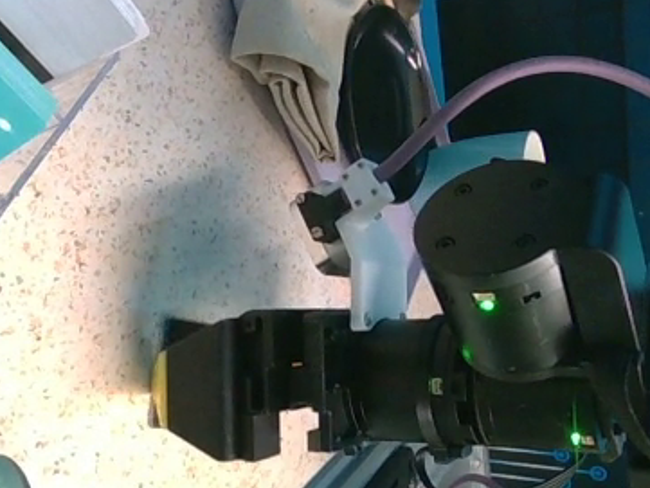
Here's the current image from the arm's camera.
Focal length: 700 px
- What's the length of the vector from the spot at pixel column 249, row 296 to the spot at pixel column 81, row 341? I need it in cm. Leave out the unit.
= 13
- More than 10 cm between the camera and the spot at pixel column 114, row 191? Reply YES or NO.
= YES
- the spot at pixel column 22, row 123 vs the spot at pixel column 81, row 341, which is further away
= spot at pixel column 81, row 341
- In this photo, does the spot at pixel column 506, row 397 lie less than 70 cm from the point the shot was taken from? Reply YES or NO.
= YES
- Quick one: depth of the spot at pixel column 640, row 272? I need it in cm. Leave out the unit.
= 23
